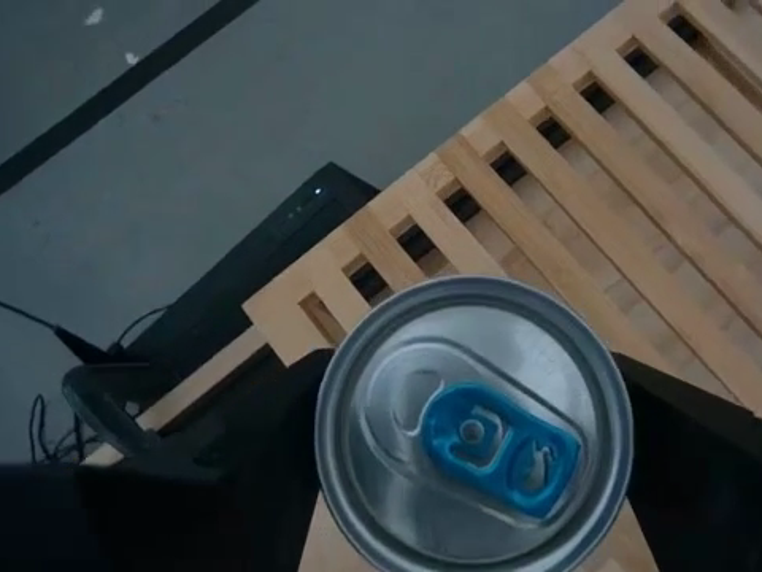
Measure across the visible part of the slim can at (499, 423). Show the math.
Actual size ≈ 5.0 cm
Edge pixels: (316, 423), (631, 423)
Apparent size = 631 − 316 = 315 px
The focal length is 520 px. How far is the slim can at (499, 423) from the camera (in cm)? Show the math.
Depth = focal length × actual size / apparent size = 520 × 5.0 / 315 = 8.3 cm
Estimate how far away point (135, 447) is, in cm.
34.7
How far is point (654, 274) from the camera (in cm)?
21.7
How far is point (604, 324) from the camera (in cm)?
21.4
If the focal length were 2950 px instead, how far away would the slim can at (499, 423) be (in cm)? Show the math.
Depth = focal length × actual size / apparent size = 2950 × 5.0 / 315 = 46.8 cm
